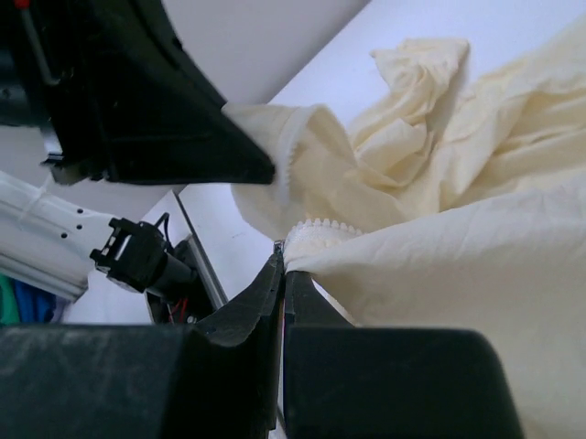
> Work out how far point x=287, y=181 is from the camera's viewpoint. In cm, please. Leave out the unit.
16.4
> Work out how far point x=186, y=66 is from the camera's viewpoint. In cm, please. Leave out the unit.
17.5
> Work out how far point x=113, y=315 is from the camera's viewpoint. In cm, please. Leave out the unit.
65.0
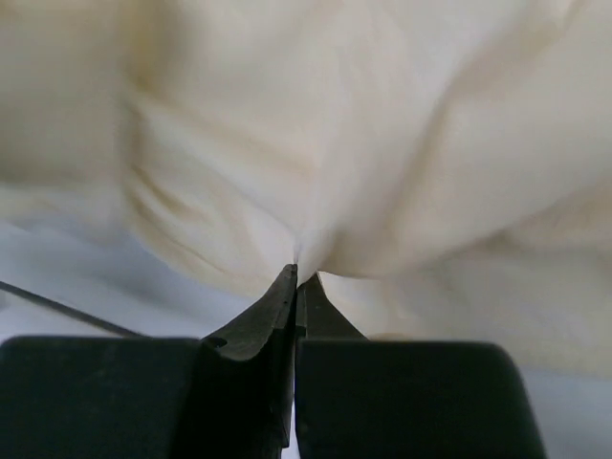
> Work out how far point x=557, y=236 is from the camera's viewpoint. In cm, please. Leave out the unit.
18.8
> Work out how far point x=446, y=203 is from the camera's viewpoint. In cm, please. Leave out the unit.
19.5
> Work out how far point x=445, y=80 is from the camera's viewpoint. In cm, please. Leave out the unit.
18.2
